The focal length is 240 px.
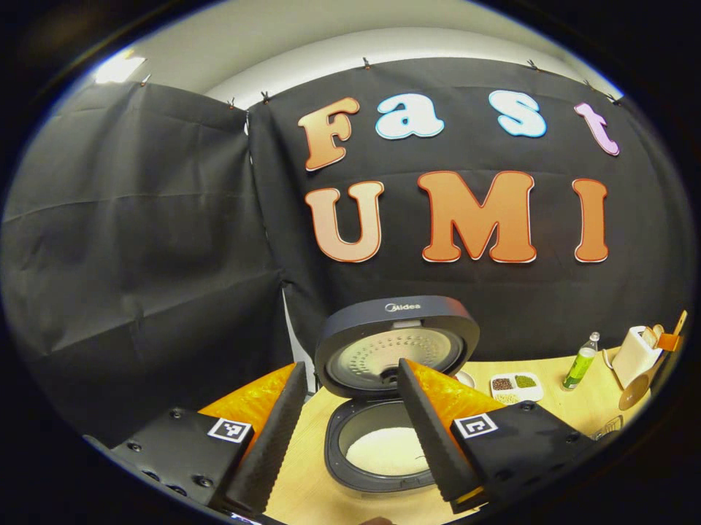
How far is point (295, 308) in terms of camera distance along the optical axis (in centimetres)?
115.3

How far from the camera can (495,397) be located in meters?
0.428

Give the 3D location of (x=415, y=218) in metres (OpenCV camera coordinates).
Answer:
(0.214, -0.164, 0.730)

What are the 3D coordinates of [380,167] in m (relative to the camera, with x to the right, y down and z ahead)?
(0.109, -0.383, 0.760)

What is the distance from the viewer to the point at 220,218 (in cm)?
82.1

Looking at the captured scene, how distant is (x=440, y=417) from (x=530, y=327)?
0.752m

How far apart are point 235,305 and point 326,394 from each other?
20.49 inches

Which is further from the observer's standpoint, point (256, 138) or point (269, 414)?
point (256, 138)

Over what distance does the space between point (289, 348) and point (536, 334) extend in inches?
46.04

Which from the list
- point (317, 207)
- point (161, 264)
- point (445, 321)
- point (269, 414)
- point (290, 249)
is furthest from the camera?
point (290, 249)

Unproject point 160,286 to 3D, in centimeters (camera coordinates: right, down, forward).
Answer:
(-57.8, 8.1, 53.4)

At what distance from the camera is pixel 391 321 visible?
0.779 ft

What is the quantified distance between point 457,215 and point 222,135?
3.614 ft

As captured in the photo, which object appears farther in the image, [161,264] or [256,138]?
[256,138]

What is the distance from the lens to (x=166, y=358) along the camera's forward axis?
49.1 cm

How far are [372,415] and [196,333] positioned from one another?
2.073 feet

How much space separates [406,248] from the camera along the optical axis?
771 mm

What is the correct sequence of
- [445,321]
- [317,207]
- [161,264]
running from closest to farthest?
[445,321]
[161,264]
[317,207]

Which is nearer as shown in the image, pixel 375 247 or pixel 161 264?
pixel 161 264

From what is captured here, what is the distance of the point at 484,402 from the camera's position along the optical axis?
0.255 feet

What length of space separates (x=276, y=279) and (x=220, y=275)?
0.350 meters

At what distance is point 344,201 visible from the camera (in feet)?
2.848

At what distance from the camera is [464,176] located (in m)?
0.614
